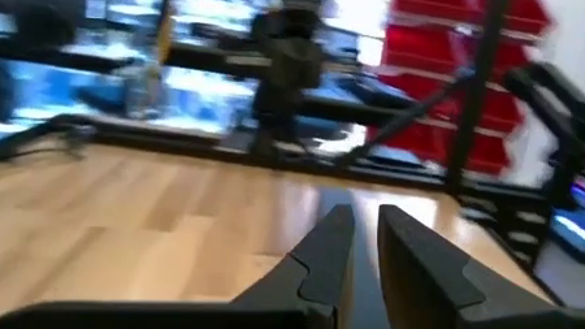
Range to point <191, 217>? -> ~489 millimeters
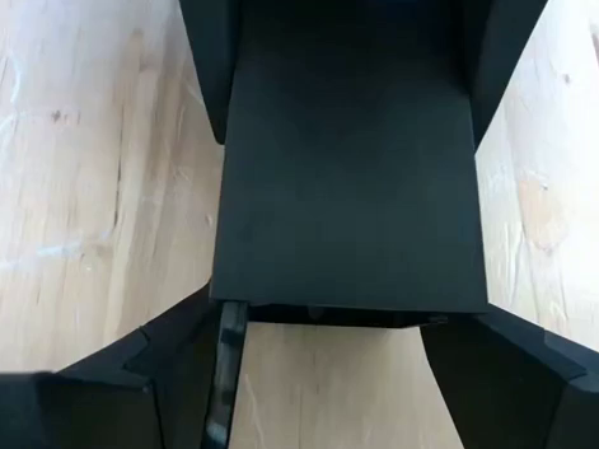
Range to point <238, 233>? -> ~73 millimeters
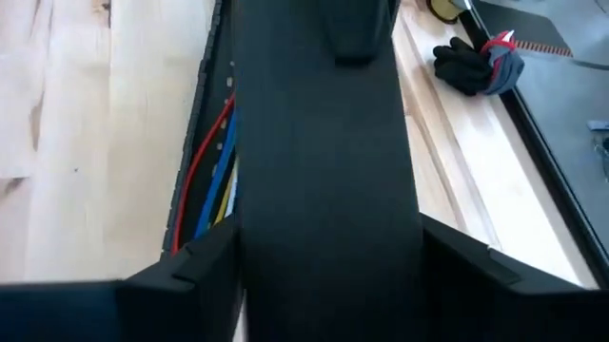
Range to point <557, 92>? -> ~2363 millimeters
